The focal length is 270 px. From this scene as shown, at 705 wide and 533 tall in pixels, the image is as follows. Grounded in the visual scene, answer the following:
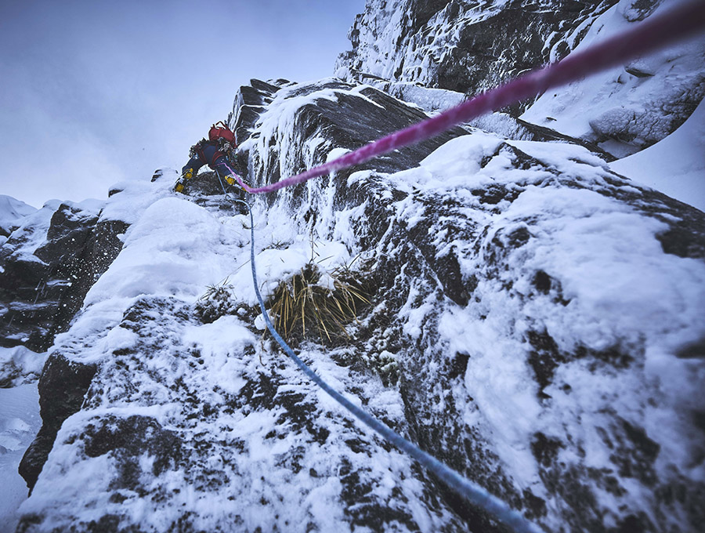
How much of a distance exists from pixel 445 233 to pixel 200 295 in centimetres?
160

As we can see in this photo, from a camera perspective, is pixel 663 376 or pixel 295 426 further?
pixel 295 426

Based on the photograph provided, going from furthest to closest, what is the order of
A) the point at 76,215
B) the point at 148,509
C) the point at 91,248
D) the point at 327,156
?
the point at 76,215 → the point at 91,248 → the point at 327,156 → the point at 148,509

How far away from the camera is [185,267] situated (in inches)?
75.8

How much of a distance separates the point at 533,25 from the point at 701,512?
11.0 metres

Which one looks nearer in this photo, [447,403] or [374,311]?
[447,403]

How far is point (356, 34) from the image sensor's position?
63.9ft

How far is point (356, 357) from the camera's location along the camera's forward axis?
4.22ft

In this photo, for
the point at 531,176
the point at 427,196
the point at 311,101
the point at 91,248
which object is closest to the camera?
the point at 531,176

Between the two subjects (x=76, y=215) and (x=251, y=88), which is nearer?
(x=76, y=215)

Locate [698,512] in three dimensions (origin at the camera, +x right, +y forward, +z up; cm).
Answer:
(60, 46, -43)

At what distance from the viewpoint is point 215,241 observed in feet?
8.36

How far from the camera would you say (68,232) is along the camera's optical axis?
577 cm

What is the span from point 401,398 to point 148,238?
2340 millimetres

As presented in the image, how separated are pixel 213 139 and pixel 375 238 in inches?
201

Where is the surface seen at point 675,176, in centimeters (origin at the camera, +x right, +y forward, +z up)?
(265, 218, 74)

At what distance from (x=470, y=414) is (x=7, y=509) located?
107 inches

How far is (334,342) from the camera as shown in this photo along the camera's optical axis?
138 cm

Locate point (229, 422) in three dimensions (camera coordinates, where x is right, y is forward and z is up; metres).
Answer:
(-0.49, 1.05, -0.62)

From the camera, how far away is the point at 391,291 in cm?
143

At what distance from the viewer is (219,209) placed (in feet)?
15.2

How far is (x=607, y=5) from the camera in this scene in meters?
6.08

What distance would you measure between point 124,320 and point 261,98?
846 centimetres
